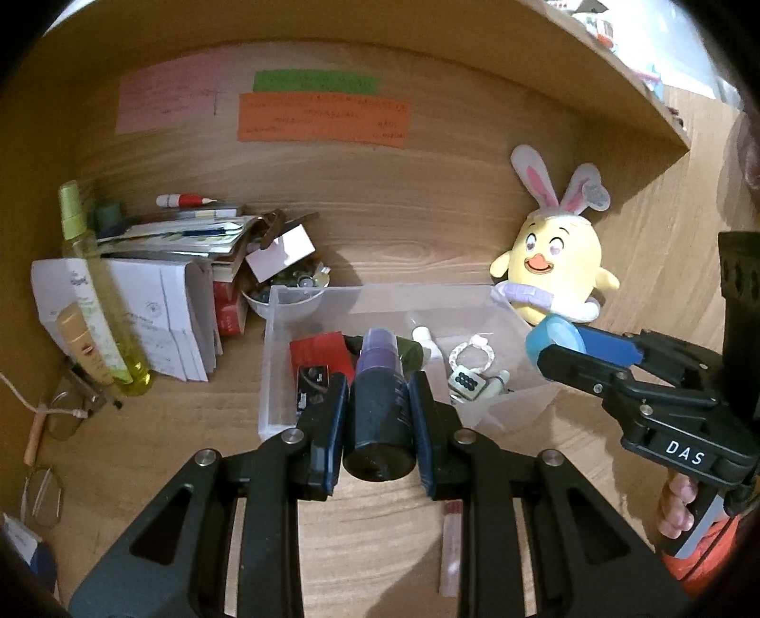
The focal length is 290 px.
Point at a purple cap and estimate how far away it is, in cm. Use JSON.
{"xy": [378, 353], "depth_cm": 13.3}
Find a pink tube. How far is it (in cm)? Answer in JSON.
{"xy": [451, 546], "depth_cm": 15.9}
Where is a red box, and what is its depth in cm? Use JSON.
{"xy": [323, 349], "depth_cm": 27.6}
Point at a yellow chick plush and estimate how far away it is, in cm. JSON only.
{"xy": [550, 281], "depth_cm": 34.6}
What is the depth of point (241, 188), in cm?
31.0
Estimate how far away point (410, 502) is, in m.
0.191
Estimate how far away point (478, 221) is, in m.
0.423
